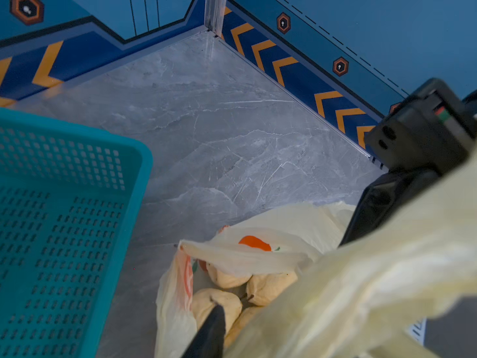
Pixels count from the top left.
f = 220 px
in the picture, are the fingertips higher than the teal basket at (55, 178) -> No
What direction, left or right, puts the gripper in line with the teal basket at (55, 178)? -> Left
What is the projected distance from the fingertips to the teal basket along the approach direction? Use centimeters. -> Approx. 24.4 cm
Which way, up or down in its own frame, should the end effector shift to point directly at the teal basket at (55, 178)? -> Down
